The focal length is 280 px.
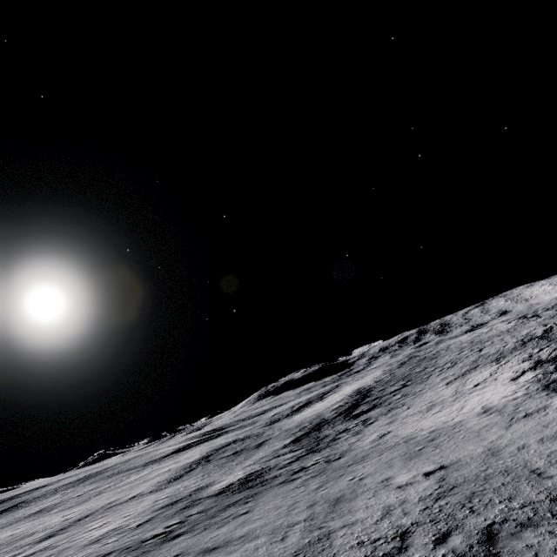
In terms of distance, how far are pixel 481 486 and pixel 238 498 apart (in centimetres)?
1188

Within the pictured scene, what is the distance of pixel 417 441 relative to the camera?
14.6 metres

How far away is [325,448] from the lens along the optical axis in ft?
65.8

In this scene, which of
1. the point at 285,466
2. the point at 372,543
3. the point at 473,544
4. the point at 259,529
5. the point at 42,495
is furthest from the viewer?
the point at 42,495

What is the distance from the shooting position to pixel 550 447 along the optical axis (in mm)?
9484

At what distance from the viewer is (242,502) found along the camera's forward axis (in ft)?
46.5

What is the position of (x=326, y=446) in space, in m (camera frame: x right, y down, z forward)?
(3.58, 12.43, 20.66)

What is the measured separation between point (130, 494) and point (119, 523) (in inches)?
392

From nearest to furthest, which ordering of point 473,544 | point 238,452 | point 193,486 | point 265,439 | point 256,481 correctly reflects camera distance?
1. point 473,544
2. point 256,481
3. point 193,486
4. point 238,452
5. point 265,439

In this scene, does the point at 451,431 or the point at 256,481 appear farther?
the point at 256,481

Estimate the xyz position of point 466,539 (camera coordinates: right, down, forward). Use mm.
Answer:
(4551, 6325, 6758)

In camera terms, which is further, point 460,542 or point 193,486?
point 193,486

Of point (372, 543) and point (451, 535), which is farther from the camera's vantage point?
point (372, 543)

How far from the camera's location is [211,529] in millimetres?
12008

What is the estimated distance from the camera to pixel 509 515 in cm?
705

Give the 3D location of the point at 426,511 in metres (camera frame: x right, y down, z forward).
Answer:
(4.46, 7.03, 8.41)

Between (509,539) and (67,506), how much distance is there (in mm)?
44677

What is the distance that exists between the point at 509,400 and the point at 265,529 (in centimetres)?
1461

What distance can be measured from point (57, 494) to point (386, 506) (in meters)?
59.6

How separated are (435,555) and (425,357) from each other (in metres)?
42.8

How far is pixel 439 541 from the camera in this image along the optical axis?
6977mm

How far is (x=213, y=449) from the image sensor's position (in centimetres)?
3569

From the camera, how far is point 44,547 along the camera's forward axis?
17609 millimetres
